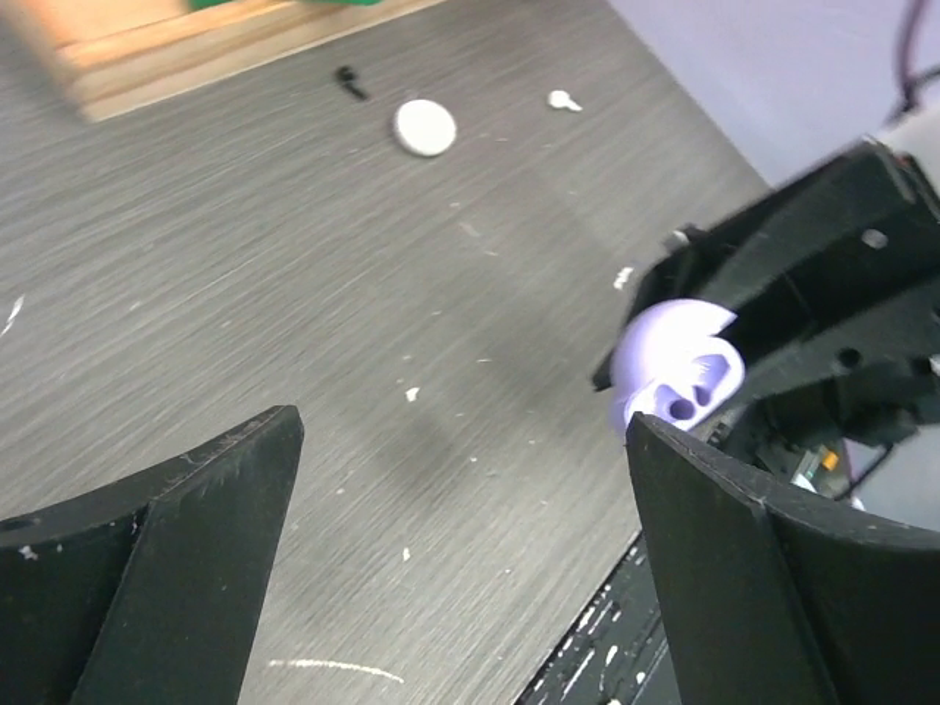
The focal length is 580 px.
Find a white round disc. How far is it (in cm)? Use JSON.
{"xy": [426, 128], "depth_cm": 47.4}
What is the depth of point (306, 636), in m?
0.327
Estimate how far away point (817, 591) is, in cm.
6.9
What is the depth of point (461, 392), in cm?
41.9
